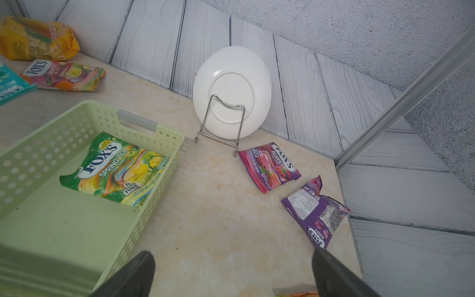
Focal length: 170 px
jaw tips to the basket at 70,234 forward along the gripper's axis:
4.7 in
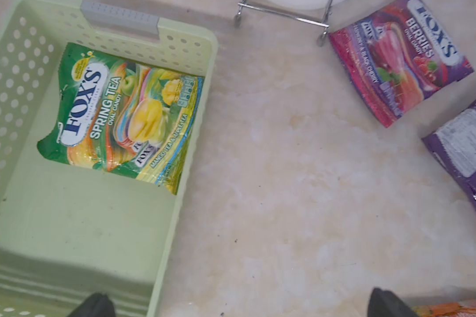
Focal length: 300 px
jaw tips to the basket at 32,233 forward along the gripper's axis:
6.7 in
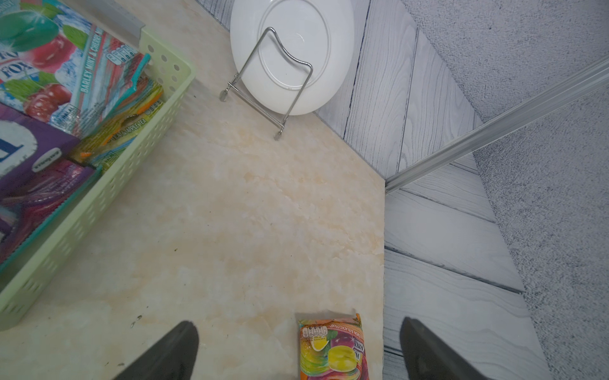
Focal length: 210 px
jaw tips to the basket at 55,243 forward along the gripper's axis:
2.0 in
